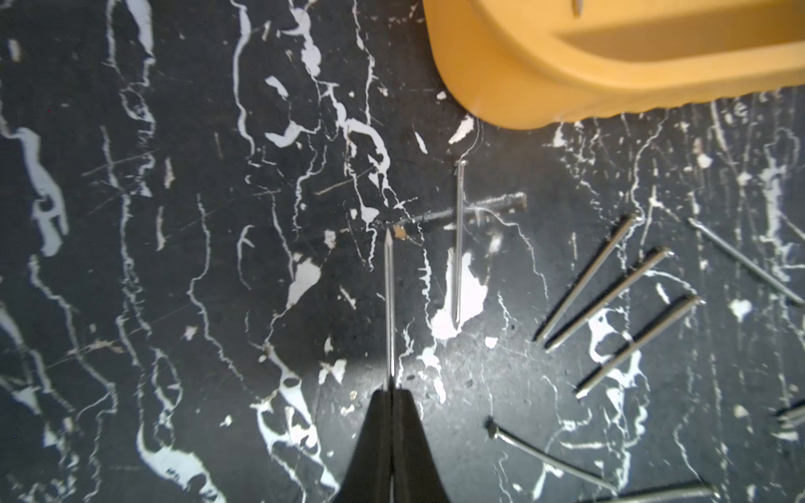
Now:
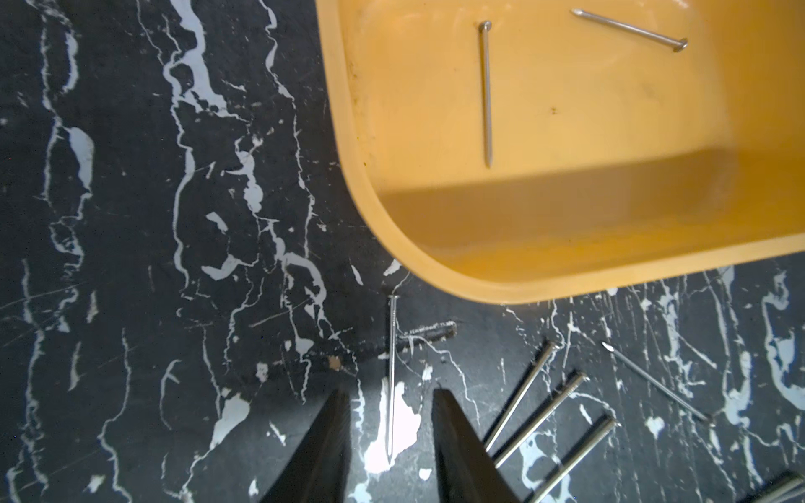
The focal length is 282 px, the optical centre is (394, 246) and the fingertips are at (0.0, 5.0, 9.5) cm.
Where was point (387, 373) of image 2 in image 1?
[454, 243]
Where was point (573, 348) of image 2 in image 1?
[654, 224]
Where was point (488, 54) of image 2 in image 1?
out of view
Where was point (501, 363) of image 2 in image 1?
[573, 237]
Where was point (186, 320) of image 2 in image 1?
[255, 186]
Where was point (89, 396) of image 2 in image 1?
[175, 256]
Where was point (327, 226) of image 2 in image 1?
[389, 91]
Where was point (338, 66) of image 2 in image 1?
out of view
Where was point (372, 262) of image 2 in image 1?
[436, 129]
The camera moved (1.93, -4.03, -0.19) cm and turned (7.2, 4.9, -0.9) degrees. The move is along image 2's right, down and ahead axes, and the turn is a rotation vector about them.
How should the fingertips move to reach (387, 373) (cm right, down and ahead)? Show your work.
Same point in image 1: (454, 243)
Lens distortion: small, but non-square pixels can throw off triangulation
Depth ≈ 13.3 cm
Right of the camera ≈ -0.3 cm
Down from the camera ≈ 5.6 cm
Offset = (right, down, depth) − fingertips = (-0.3, 5.6, 13.3) − (0.0, 5.0, 9.5) = (-0.3, 0.6, 3.8) cm
If I closed now, would that point be between the fingertips? no
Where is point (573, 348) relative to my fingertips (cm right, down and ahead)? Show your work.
Same point in image 1: (654, 224)
Lens distortion: small, but non-square pixels can throw off triangulation
Depth ≈ 14.8 cm
Right of the camera ≈ 9.5 cm
Down from the camera ≈ 5.1 cm
Offset = (right, down, depth) − fingertips = (9.5, 5.1, 14.8) − (0.0, 5.0, 9.5) = (9.5, 0.1, 5.3) cm
If I closed now, would that point be between the fingertips? no
